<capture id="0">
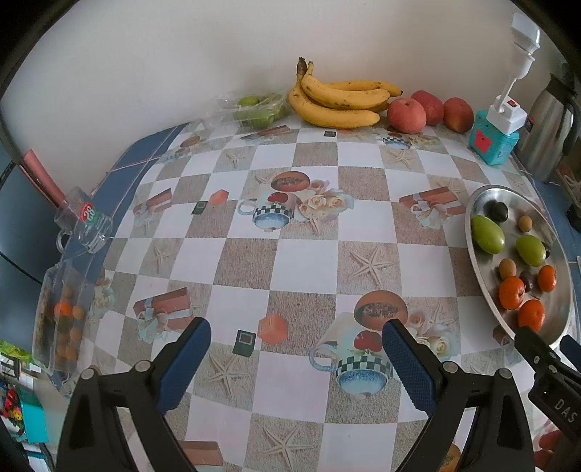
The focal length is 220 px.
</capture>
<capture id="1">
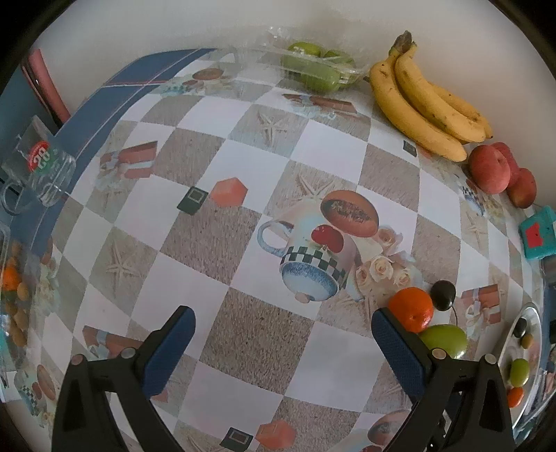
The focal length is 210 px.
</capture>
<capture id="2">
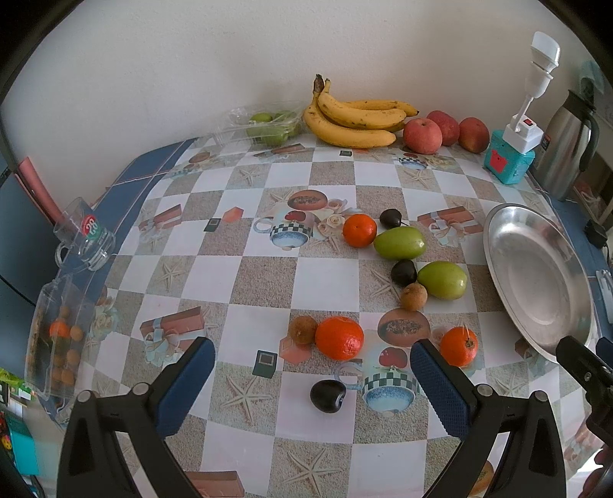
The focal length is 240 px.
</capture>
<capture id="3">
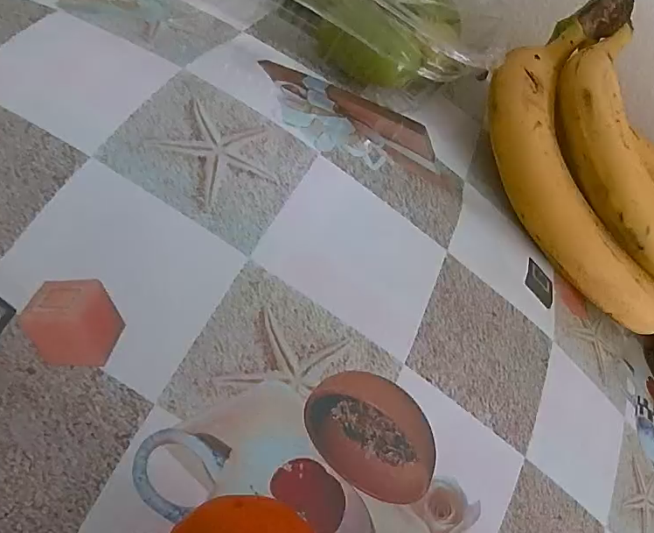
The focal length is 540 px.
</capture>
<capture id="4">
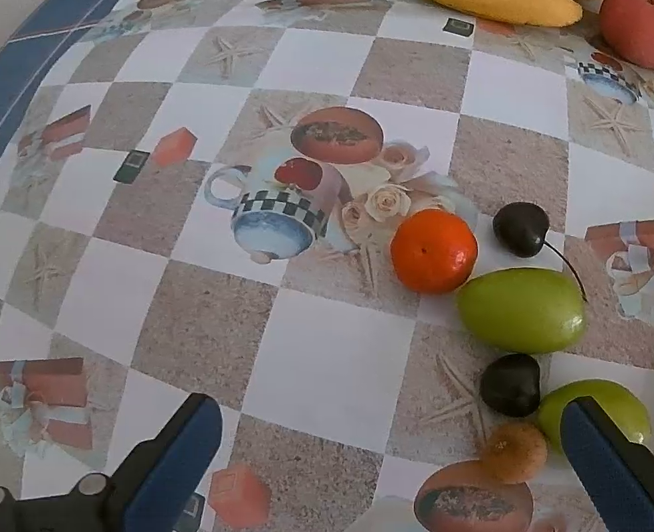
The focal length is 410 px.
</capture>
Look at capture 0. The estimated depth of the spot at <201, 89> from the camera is 405 mm.
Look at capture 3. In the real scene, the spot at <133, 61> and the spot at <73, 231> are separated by 88 mm, point to point.
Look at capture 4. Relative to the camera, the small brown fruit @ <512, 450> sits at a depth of 134 mm.
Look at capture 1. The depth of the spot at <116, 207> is 162 mm.
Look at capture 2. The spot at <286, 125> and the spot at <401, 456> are 483 mm apart.
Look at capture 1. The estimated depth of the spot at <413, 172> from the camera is 190 mm.
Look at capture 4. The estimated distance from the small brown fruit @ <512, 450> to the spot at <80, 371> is 219 mm.
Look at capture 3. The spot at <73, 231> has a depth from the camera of 159 mm.
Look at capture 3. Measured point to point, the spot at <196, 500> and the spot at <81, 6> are 219 mm apart.
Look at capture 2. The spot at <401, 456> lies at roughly 142 mm from the camera.
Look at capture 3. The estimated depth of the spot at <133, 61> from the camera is 204 mm.
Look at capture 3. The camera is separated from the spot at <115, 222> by 167 mm.
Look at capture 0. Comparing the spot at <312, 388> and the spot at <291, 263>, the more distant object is the spot at <291, 263>.
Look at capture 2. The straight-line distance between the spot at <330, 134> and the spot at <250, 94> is 242 mm.
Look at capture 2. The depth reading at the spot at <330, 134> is 360 mm.
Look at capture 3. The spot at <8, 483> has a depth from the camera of 115 mm.
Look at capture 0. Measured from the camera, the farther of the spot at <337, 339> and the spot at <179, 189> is the spot at <179, 189>.
